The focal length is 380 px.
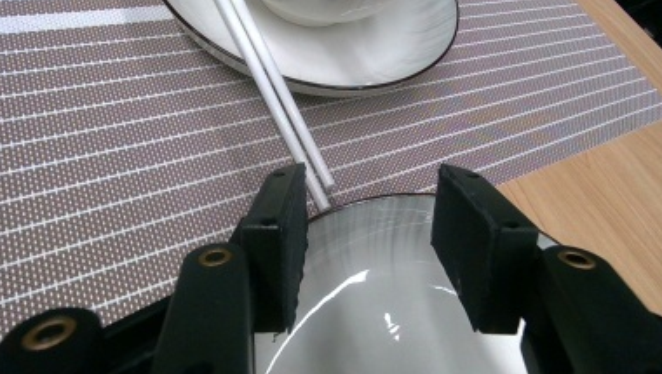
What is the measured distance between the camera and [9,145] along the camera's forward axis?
15.5 cm

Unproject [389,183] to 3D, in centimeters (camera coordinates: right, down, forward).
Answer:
(3.0, -0.2, 19.4)

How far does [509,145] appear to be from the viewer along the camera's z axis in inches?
9.04

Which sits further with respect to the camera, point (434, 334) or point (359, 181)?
point (359, 181)

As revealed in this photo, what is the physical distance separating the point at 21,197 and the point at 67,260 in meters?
0.032

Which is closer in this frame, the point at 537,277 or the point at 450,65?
the point at 537,277

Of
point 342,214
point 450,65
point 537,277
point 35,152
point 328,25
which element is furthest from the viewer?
point 450,65

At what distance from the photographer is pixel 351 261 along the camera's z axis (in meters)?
0.143

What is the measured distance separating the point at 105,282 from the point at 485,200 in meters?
0.135

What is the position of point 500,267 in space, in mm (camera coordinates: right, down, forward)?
(33, 16, 73)

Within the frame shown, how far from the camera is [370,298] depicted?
0.486 feet

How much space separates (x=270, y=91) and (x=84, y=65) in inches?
4.03

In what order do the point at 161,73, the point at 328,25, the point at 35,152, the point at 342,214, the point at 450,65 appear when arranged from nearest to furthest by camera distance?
the point at 342,214 → the point at 35,152 → the point at 161,73 → the point at 328,25 → the point at 450,65

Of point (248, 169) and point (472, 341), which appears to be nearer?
point (472, 341)

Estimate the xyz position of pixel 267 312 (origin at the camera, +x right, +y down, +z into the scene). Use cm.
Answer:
(-1.3, 2.5, 7.7)

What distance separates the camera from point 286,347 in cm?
11.7

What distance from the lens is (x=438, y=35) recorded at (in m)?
0.221

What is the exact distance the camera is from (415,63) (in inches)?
8.30

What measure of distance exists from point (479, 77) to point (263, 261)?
22.9 cm

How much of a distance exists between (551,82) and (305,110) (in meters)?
0.191

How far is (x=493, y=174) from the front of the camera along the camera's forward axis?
0.215 meters

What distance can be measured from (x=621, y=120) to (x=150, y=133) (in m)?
0.313

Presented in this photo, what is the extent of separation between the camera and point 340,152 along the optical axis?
0.195 m
